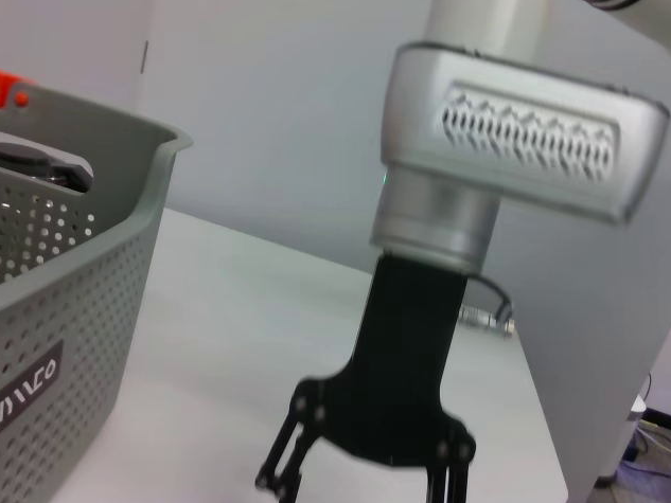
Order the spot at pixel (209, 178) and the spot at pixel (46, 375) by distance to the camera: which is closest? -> The spot at pixel (46, 375) is nearer.
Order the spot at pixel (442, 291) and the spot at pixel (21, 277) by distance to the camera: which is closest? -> The spot at pixel (21, 277) is nearer.
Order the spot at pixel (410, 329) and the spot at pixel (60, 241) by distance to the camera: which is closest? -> The spot at pixel (410, 329) is nearer.
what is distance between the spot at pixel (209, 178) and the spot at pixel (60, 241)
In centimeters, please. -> Somewhere around 49.5cm.
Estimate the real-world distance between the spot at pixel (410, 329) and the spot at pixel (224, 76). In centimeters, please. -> 66.4cm
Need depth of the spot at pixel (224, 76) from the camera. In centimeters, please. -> 89.0cm from the camera.
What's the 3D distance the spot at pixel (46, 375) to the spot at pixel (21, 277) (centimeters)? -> Somewhere around 6.6cm.
